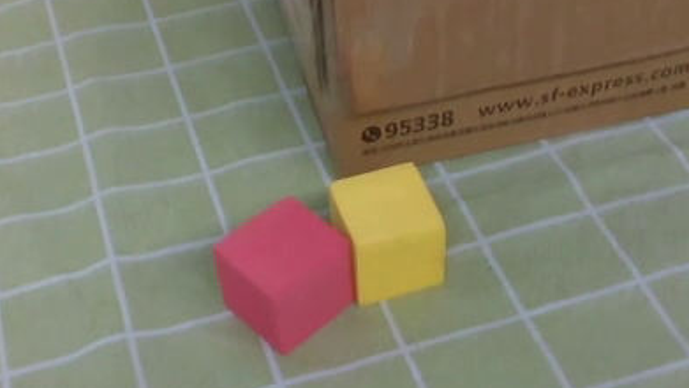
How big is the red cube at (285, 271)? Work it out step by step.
True span: about 5.0 cm
Edges: (246, 222), (327, 322)
Apparent span = sqrt((327 - 246)^2 + (322 - 222)^2) = 129 px
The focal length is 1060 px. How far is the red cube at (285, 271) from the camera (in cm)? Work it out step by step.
Distance from the camera = focal length * true span / apparent span = 1060 * 5.0 / 129 = 41.1 cm
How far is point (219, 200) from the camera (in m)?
0.465
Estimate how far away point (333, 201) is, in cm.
40.9
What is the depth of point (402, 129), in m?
0.447
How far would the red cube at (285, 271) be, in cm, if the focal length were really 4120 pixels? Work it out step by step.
Distance from the camera = focal length * true span / apparent span = 4120 * 5.0 / 129 = 159.7 cm
